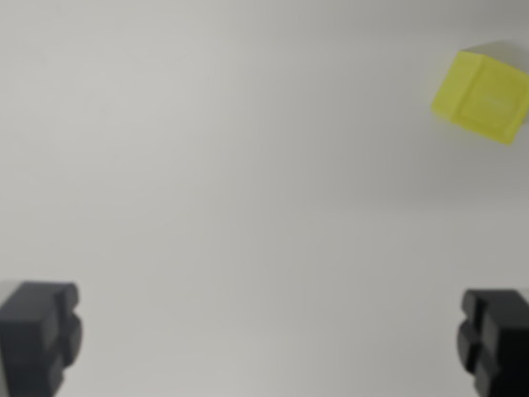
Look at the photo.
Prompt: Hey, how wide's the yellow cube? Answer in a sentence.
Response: I'd say 0.07 m.

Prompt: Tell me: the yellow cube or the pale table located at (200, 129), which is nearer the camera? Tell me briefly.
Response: The yellow cube, I think.

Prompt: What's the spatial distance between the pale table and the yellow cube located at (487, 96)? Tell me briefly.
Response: Approximately 0.24 m.

